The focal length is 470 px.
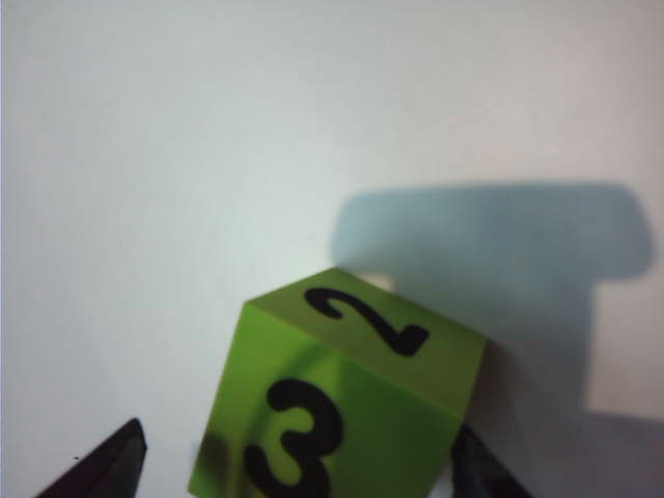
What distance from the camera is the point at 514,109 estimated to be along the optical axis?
119 millimetres

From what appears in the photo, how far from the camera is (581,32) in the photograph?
0.112 meters

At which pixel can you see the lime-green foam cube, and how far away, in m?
(338, 399), 0.091 m

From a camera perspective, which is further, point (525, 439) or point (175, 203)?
point (175, 203)

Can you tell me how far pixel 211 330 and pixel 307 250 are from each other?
48 millimetres

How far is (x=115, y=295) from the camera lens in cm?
17.7

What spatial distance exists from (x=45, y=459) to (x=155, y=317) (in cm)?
9.7

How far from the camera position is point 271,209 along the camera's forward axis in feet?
0.486

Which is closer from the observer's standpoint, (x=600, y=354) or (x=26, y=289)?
(x=600, y=354)

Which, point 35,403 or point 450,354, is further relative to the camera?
point 35,403

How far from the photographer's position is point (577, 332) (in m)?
0.120

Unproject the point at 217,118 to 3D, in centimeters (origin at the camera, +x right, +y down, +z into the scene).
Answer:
(-4.0, -4.2, 15.1)

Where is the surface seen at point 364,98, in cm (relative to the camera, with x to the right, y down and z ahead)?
(0.7, -4.3, 13.3)

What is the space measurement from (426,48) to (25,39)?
15.4cm

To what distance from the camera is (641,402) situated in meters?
0.116

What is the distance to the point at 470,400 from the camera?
0.132 meters

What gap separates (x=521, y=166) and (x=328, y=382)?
0.240ft

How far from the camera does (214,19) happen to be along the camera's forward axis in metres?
0.147
